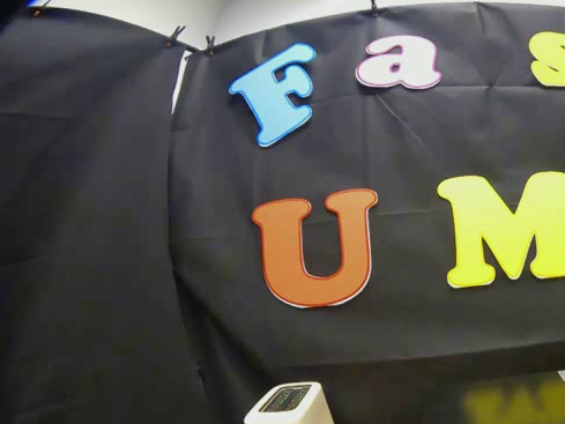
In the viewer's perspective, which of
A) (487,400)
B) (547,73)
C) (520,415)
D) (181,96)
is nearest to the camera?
(520,415)

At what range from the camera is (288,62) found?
1093 millimetres

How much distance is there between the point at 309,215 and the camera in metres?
0.928

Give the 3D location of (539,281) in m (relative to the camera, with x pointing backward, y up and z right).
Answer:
(-0.660, -0.162, 0.566)

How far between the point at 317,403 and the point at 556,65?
3.855ft

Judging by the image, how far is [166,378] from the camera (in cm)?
84.5

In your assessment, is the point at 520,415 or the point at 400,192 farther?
the point at 400,192

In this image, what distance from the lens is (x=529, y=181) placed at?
2.402 feet

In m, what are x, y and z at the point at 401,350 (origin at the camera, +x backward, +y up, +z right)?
(-0.742, -0.354, 0.257)

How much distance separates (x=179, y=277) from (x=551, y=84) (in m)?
1.176

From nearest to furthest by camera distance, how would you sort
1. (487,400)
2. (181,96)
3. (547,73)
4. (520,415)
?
(520,415) → (487,400) → (547,73) → (181,96)

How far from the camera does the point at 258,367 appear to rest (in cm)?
89.1

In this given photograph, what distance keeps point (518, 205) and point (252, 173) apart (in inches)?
27.37

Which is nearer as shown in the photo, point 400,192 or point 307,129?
point 400,192

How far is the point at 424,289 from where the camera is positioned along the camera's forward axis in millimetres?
764

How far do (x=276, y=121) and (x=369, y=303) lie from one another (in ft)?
2.056

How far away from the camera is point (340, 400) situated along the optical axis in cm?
77.0

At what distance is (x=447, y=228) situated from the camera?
0.783 metres

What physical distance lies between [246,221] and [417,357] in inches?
23.13

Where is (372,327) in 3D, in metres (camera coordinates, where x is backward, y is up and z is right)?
(-0.785, -0.299, 0.199)

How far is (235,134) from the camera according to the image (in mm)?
1082

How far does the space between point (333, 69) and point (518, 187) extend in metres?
0.647
